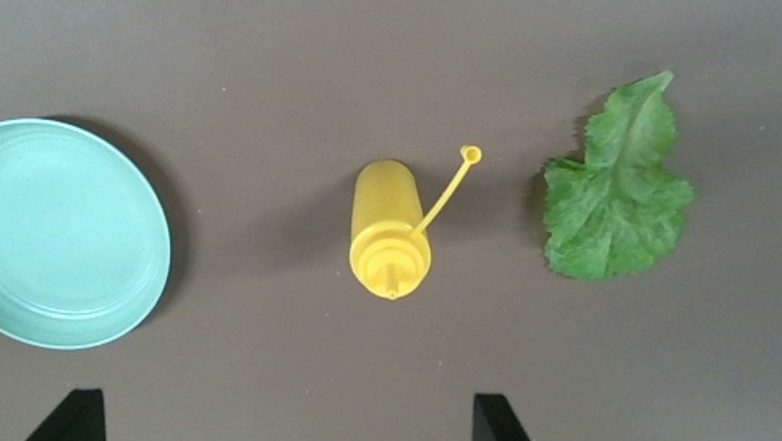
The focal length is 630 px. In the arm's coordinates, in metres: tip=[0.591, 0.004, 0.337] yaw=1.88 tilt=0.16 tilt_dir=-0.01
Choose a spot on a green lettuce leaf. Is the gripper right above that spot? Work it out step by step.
Green lettuce leaf: pixel (614, 218)
Where the gripper would land: (339, 141)
Error right in the picture ≈ 0.214 m
Error up in the picture ≈ -0.059 m
Picture right, in the arm's axes = (cos(yaw), sin(yaw)) = (cos(1.88), sin(1.88)) = (-0.304, 0.953)
Picture up, in the arm's axes = (-sin(yaw), cos(yaw)) = (-0.953, -0.304)
Move = error right · picture right + error up · picture up = 0.214 · (-0.304, 0.953) + (-0.059) · (-0.953, -0.304) = (-0.009, 0.222) m
Target = tip + move = (0.591, 0.004) + (-0.009, 0.222) = (0.582, 0.226) m
Distance to move = √((-0.009)² + 0.222²) = 0.222 m
Lined up (within 0.02 m)? 0.222 ≥ 0.02, so no
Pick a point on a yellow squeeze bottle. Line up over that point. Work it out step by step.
Yellow squeeze bottle: pixel (391, 253)
Where the gripper would land: (339, 141)
Error right in the picture ≈ 0.033 m
Error up in the picture ≈ -0.034 m
Picture right, in the arm's axes = (cos(yaw), sin(yaw)) = (cos(1.88), sin(1.88)) = (-0.304, 0.953)
Picture up, in the arm's axes = (-sin(yaw), cos(yaw)) = (-0.953, -0.304)
Move = error right · picture right + error up · picture up = 0.033 · (-0.304, 0.953) + (-0.034) · (-0.953, -0.304) = (0.022, 0.042) m
Target = tip + move = (0.591, 0.004) + (0.022, 0.042) = (0.613, 0.046) m
Distance to move = √(0.022² + 0.042²) = 0.047 m
Lined up before the move (within 0.02 m)? 0.047 ≥ 0.02, so no
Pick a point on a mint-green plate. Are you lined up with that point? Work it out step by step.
Mint-green plate: pixel (46, 226)
Where the gripper would land: (339, 141)
Error right in the picture ≈ -0.244 m
Error up in the picture ≈ -0.071 m
Picture right, in the arm's axes = (cos(yaw), sin(yaw)) = (cos(1.88), sin(1.88)) = (-0.304, 0.953)
Picture up, in the arm's axes = (-sin(yaw), cos(yaw)) = (-0.953, -0.304)
Move = error right · picture right + error up · picture up = -0.244 · (-0.304, 0.953) + (-0.071) · (-0.953, -0.304) = (0.142, -0.211) m
Target = tip + move = (0.591, 0.004) + (0.142, -0.211) = (0.733, -0.207) m
Distance to move = √(0.142² + (-0.211)²) = 0.254 m
Lined up (within 0.02 m)? 0.254 ≥ 0.02, so no
